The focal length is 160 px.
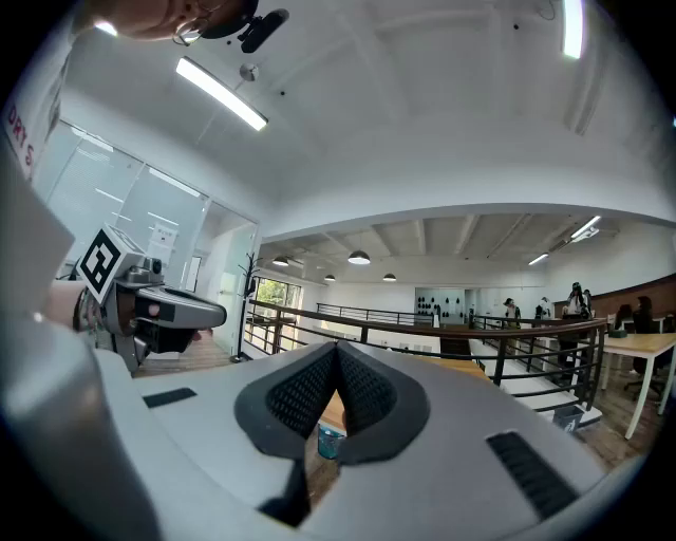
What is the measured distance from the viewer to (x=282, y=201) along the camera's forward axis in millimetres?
2906

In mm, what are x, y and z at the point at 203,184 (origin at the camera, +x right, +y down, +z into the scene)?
(-2081, -1272, 1844)

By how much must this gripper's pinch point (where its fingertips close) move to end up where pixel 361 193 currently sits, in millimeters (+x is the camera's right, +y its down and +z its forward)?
(294, -1004, 1842)

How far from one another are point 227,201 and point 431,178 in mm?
2950

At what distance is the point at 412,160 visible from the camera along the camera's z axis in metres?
1.701

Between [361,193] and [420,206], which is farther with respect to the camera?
[361,193]

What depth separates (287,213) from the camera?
2.671m

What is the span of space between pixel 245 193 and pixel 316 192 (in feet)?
4.277

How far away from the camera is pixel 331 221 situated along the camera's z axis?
2.071 meters

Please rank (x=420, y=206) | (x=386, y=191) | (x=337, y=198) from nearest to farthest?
(x=420, y=206) → (x=386, y=191) → (x=337, y=198)

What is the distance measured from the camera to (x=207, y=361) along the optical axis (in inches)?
68.10

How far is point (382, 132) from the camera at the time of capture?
2.003 meters

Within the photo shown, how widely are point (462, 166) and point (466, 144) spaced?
1.437ft

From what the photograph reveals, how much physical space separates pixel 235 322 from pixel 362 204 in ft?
8.745

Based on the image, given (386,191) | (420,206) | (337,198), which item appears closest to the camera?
(420,206)

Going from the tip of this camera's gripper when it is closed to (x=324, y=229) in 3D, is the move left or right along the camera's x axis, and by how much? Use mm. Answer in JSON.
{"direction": "left", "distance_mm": 206}

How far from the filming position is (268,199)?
9.410ft

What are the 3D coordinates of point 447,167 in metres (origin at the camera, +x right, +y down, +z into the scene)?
(1.230, -1.143, 1.448)

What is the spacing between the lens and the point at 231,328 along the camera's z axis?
232.1 cm

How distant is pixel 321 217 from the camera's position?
2198 millimetres

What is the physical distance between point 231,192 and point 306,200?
51.44 inches

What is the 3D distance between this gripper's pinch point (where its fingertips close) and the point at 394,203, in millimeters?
1849

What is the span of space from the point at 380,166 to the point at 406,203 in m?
0.766

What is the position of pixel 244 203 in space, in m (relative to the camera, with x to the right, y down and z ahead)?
(-1.665, -1.125, 2.460)

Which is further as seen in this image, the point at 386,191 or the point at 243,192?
the point at 243,192

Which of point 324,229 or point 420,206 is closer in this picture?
point 420,206
